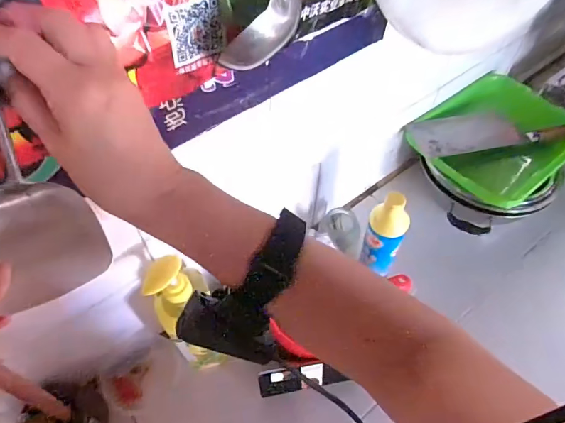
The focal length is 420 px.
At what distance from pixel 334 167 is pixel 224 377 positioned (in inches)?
15.38

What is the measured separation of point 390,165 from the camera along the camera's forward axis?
2.930ft

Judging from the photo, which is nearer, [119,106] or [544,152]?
[119,106]

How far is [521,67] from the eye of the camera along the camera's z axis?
1.027 m

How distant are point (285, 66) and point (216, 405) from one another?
49.0cm

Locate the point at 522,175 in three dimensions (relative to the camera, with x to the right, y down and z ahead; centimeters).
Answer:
(45.5, -6.8, 78.5)

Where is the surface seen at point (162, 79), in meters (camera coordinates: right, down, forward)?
(-0.105, -0.115, 0.369)

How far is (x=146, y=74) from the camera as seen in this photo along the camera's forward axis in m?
0.352

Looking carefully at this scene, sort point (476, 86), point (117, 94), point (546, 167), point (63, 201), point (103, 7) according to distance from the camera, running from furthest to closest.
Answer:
1. point (476, 86)
2. point (546, 167)
3. point (63, 201)
4. point (103, 7)
5. point (117, 94)

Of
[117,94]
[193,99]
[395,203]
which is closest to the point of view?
[117,94]

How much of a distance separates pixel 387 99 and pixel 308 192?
0.233 m

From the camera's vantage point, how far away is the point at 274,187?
748mm

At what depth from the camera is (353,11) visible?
476 millimetres

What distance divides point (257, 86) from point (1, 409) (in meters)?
0.493

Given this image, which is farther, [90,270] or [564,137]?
[564,137]

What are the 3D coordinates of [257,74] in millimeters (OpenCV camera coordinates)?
(-26, -147, 450)

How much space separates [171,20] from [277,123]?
18.21 inches

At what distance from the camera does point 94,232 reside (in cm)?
35.7

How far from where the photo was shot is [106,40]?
0.272 metres

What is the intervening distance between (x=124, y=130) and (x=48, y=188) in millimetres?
114

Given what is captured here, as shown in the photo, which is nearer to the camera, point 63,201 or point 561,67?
point 63,201

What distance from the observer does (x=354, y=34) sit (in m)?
0.508

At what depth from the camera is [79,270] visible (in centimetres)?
35.4
